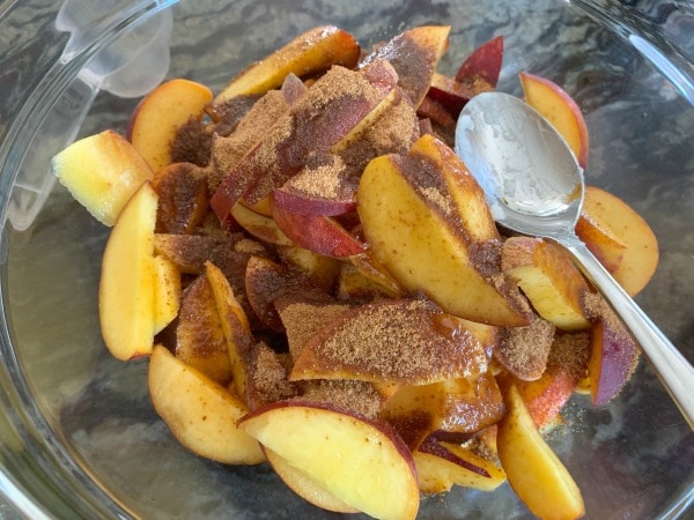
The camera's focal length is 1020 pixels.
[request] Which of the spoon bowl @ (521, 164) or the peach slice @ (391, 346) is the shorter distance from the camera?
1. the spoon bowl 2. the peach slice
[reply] 2.
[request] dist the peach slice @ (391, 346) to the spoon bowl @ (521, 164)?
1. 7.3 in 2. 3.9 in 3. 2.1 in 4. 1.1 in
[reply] 2.
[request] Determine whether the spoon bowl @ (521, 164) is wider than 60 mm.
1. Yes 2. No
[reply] 2.
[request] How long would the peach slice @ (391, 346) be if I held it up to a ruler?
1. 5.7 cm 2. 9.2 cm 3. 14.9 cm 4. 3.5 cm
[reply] 1.
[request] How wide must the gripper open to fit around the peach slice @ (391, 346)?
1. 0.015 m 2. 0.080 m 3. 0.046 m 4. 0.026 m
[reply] 4.
